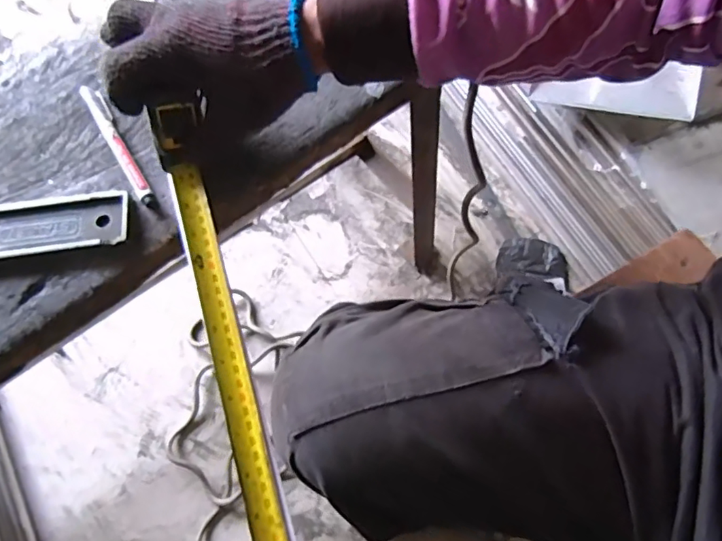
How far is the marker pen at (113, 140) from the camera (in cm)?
42.9
